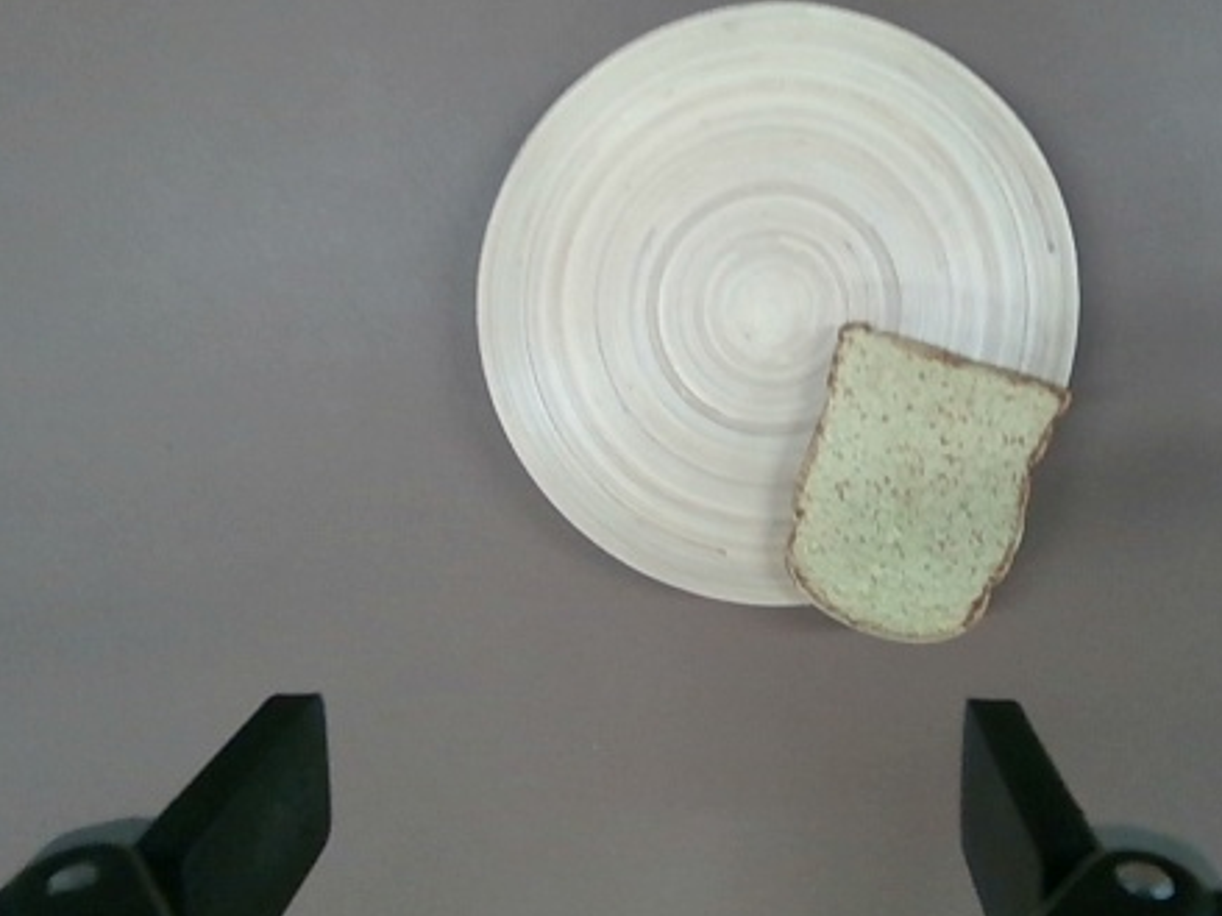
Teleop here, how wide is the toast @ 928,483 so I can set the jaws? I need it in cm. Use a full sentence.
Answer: In reality, the toast @ 928,483 is 11.1 cm wide.
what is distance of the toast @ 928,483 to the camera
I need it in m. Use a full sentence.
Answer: The z-distance from the camera to the toast @ 928,483 is 0.534 m.
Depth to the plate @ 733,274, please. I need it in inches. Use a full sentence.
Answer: The distance between the lens and the plate @ 733,274 is 22.5 in.
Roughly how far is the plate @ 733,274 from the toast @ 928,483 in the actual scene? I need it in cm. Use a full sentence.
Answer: The direct distance between the plate @ 733,274 and the toast @ 928,483 works out to 14.8 cm.
